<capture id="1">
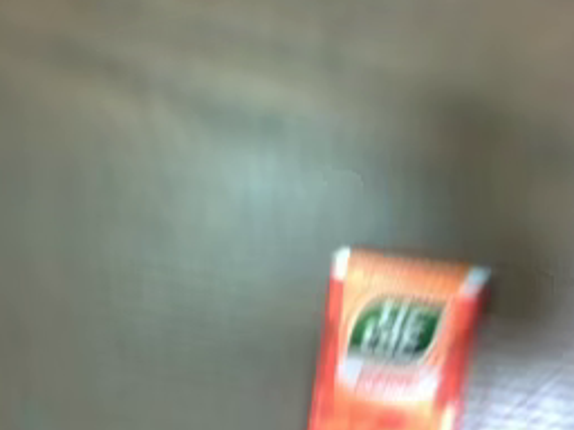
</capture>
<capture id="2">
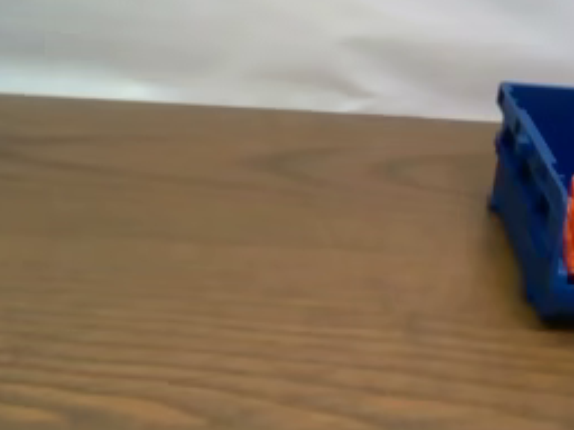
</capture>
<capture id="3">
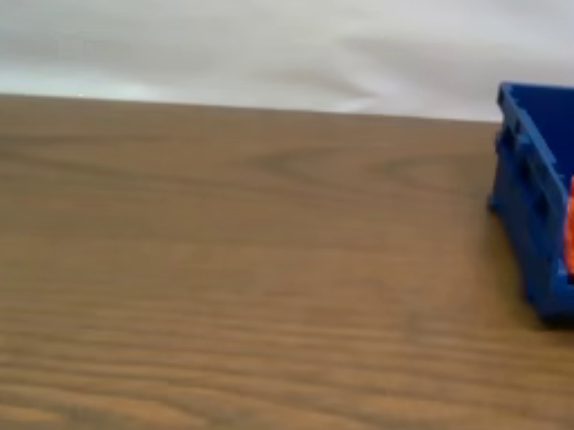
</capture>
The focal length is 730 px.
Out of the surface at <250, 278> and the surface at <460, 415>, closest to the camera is the surface at <460, 415>.
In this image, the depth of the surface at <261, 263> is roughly 0.430m.
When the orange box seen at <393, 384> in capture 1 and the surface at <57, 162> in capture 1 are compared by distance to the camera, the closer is the orange box seen at <393, 384> in capture 1.
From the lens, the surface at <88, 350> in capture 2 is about 0.365m away.
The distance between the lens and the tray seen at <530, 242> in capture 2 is 0.390m.
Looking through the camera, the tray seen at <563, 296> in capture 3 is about 0.354m away.
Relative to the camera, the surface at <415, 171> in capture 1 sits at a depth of 0.193m.
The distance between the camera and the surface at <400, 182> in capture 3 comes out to 0.516m.
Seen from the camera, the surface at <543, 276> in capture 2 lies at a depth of 0.364m.
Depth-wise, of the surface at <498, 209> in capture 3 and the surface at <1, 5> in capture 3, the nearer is the surface at <498, 209> in capture 3.
